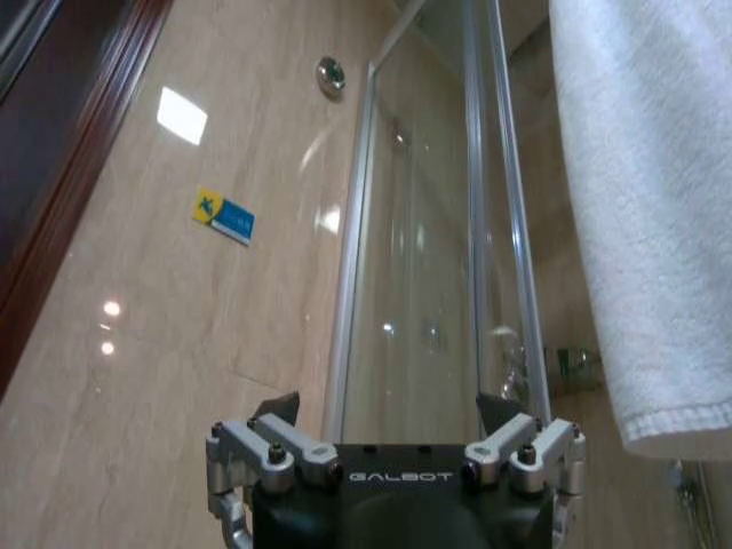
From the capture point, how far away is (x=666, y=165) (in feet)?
1.23

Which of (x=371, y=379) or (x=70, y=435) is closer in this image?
(x=70, y=435)

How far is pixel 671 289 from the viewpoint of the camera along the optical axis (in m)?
0.34

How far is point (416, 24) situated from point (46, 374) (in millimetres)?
1004

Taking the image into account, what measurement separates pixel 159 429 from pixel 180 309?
0.516 feet

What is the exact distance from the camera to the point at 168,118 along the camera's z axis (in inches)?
29.87

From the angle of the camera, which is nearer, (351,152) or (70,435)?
(70,435)

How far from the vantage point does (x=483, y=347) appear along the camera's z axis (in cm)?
53.7

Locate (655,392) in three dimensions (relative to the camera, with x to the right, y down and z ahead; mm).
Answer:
(252, 71, 329)

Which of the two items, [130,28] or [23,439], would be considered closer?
[23,439]

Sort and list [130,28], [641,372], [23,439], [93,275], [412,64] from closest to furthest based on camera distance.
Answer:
[641,372] → [23,439] → [93,275] → [130,28] → [412,64]

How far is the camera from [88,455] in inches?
21.67

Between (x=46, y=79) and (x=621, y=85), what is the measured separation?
88.6 cm

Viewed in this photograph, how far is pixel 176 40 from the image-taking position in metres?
0.82

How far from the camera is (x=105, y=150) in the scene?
665 millimetres

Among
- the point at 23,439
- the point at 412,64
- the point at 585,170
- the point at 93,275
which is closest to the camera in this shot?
the point at 585,170

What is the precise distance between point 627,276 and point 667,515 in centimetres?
83.5

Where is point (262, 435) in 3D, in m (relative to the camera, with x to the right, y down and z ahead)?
(-0.042, 0.045, 0.150)

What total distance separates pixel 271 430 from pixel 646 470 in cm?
115.4

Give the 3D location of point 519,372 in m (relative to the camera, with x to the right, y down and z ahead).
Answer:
(0.198, 0.087, 0.494)

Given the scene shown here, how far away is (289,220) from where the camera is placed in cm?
86.6

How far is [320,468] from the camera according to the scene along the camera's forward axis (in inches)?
4.95

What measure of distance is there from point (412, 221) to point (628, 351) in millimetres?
519
